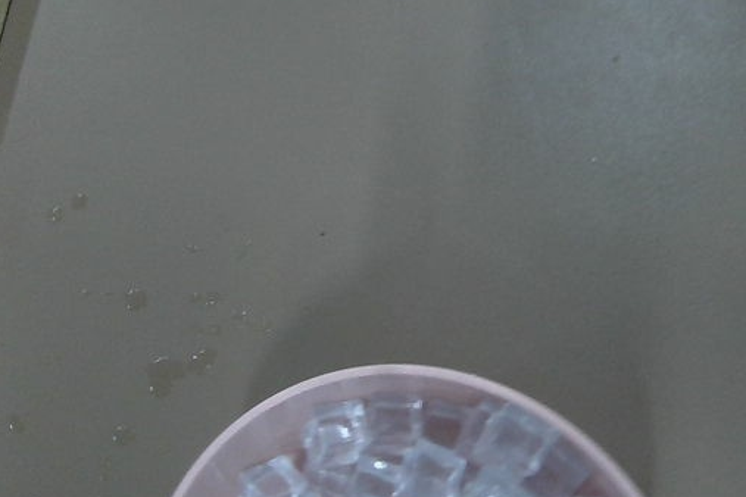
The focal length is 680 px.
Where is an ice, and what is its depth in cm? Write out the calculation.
Pixel: (430, 480)
Edges: (401, 471), (458, 487)
Apparent size = sqrt((458 - 401)^2 + (487 - 471)^2) = 59 px
Physical size: about 2.4 cm
Distance from the camera = focal length * physical size / apparent size = 680 * 2.4 / 59 = 27.7 cm
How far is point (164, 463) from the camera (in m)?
0.359
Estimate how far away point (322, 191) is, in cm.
35.9
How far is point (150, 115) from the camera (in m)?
0.385
